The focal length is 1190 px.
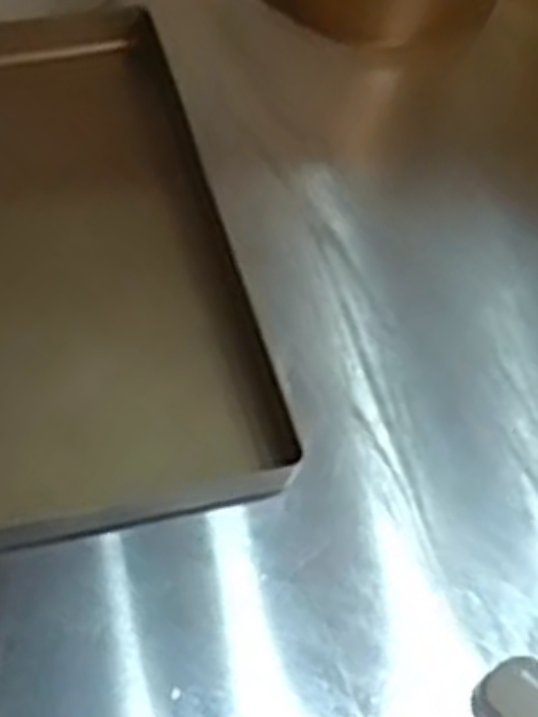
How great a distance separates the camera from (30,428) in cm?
56.2

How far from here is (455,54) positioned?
2.367 ft

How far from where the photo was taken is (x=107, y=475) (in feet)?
1.80

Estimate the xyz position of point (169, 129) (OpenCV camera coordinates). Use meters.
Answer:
(-0.051, -0.116, 0.608)

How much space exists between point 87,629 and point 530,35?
449 millimetres

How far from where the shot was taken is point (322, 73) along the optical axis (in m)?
0.73

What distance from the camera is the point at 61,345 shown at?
0.58 meters

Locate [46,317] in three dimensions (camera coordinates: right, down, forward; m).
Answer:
(-0.110, -0.020, 0.583)

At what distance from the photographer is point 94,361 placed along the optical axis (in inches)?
22.60

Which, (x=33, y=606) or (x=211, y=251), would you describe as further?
(x=211, y=251)

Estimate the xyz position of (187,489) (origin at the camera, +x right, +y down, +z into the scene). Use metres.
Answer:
(-0.037, 0.059, 0.530)

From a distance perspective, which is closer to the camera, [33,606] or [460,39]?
[33,606]

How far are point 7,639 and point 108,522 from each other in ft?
0.22

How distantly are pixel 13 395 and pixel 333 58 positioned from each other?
294 mm

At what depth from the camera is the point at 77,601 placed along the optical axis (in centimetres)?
51.0

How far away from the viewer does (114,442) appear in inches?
21.86

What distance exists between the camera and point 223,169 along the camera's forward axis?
0.79 meters

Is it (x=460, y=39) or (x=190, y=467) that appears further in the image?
(x=460, y=39)

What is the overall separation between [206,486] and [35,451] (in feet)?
0.29

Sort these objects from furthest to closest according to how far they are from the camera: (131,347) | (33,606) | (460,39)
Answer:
(460,39)
(131,347)
(33,606)

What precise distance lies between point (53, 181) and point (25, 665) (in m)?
0.25

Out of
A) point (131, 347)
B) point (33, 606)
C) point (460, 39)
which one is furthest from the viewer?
point (460, 39)

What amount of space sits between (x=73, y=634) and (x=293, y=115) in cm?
38.1
